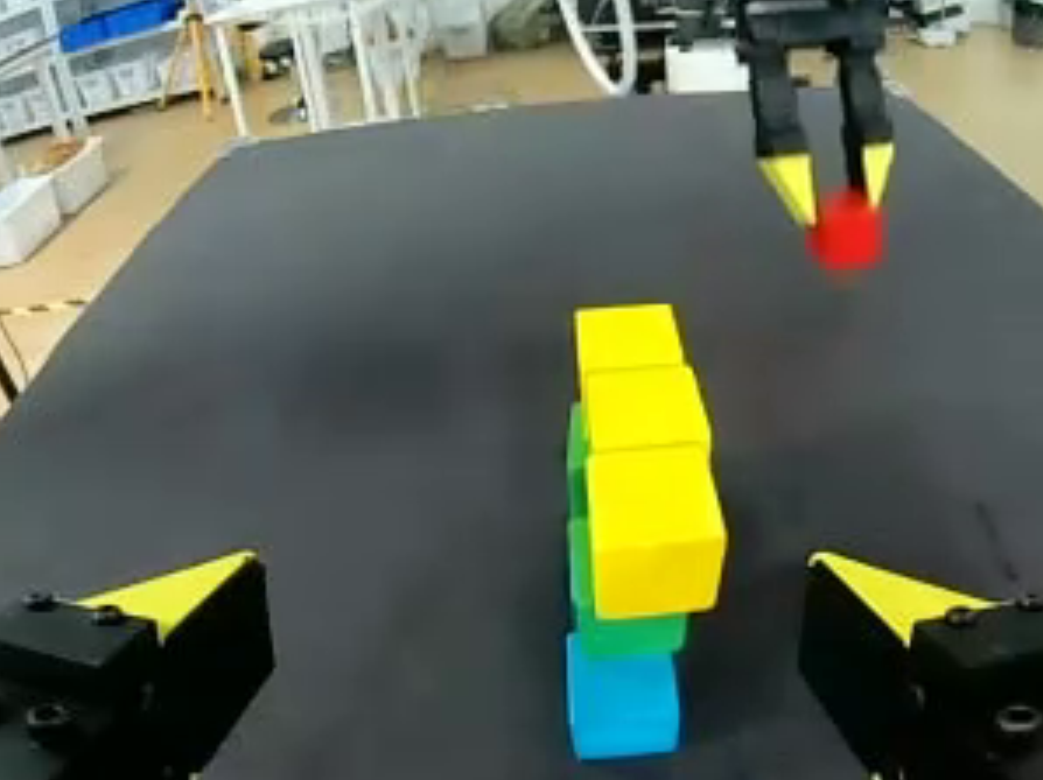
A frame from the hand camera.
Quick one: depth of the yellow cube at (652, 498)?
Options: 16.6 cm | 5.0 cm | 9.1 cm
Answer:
16.6 cm
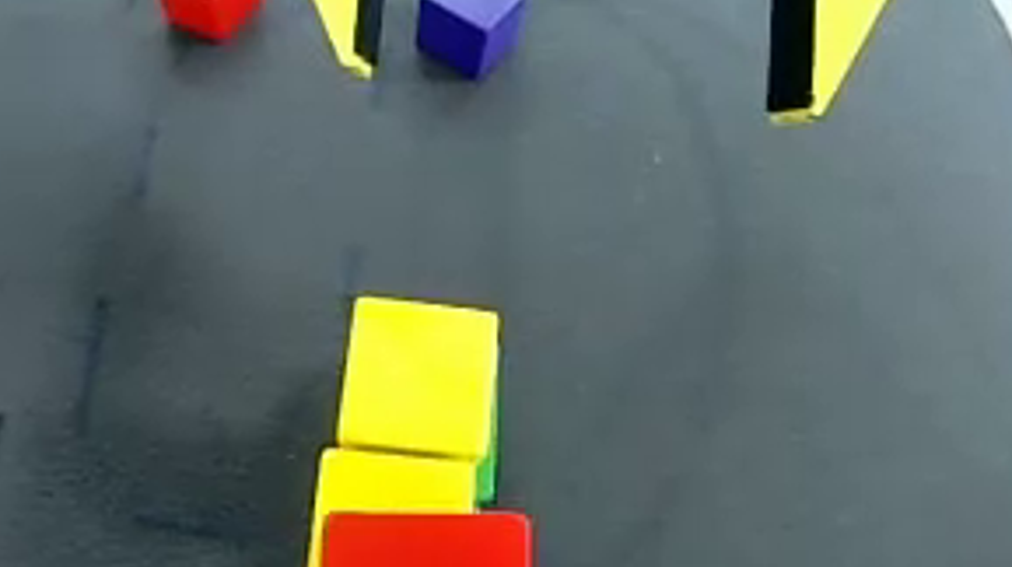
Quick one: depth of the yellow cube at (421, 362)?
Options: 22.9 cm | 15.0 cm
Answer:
15.0 cm
